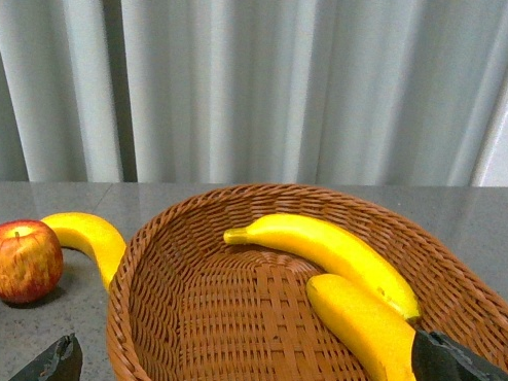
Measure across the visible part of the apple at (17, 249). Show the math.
True span: about 7.6 cm
Edges: (8, 221), (35, 300)
Span in pixels = sqrt((35 - 8)^2 + (300 - 221)^2) = 83 px
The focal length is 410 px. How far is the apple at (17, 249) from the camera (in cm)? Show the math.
Distance = focal length * true span / span in pixels = 410 * 7.6 / 83 = 37.5 cm
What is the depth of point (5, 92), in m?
0.60
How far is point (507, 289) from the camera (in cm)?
39.3
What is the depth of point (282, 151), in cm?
63.4
